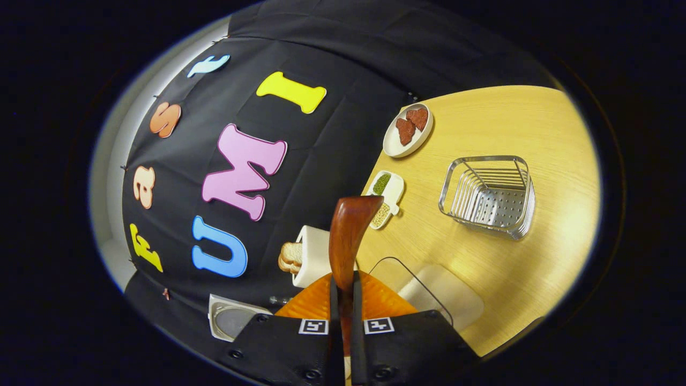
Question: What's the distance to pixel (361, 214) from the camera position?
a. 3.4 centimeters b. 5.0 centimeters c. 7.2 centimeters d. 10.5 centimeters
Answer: d

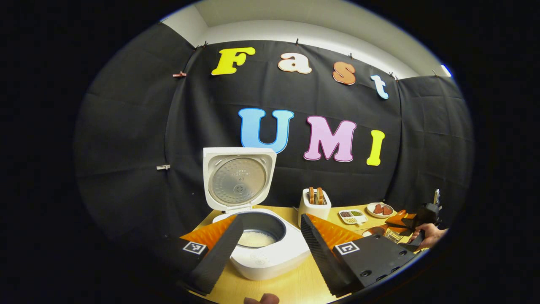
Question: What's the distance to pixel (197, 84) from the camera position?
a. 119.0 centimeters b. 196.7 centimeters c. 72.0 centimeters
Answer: c

